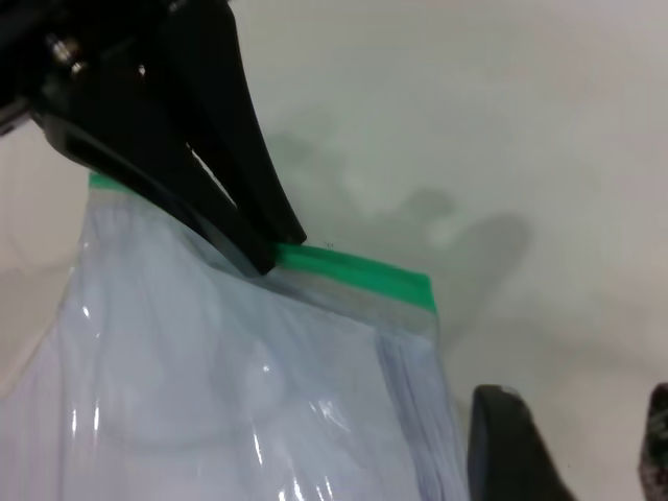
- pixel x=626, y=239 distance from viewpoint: 277 mm
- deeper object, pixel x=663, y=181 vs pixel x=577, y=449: Pixel x=663, y=181
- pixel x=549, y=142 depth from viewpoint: 328 mm
